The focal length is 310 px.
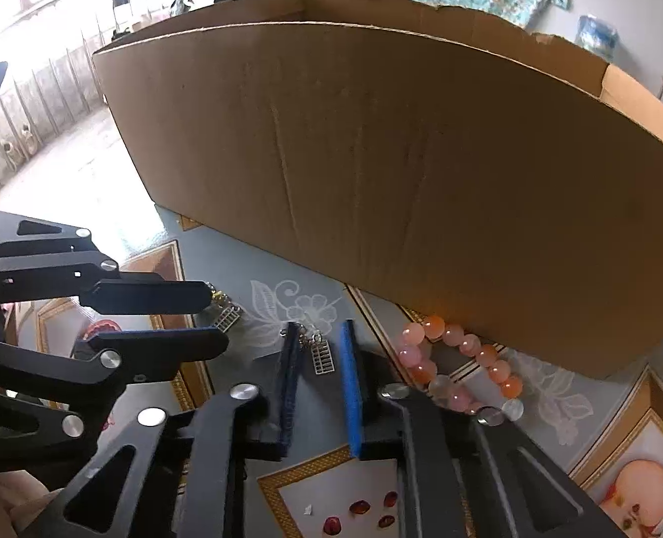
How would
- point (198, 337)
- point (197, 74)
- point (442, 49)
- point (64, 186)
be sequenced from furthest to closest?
point (64, 186) > point (198, 337) > point (197, 74) > point (442, 49)

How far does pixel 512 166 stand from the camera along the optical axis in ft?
0.198

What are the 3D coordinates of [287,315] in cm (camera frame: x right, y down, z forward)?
(-2.0, 2.1, 13.6)

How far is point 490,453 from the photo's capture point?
2.21 inches

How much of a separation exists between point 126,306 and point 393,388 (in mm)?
108

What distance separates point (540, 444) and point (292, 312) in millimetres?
129

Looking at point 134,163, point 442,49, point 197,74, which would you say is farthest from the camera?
point 134,163

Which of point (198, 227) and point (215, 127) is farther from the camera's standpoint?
point (198, 227)

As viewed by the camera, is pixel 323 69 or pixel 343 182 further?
pixel 343 182

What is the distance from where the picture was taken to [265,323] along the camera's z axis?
133mm

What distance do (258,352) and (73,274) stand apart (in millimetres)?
84

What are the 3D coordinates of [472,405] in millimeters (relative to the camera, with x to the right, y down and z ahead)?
(56, 55, 105)

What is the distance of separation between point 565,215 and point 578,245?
0.039 feet

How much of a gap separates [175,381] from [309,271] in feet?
0.269

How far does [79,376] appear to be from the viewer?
0.204ft

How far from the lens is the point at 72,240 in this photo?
10.4 cm

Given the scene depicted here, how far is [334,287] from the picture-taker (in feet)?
0.472

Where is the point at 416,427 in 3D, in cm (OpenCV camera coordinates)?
(2.1, 3.9, 6.6)

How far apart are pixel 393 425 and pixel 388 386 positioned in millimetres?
13

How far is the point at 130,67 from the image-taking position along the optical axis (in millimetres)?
87

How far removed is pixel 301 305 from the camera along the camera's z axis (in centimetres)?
13.9

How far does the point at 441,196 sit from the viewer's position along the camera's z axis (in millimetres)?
79

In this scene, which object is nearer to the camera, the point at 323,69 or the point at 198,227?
the point at 323,69
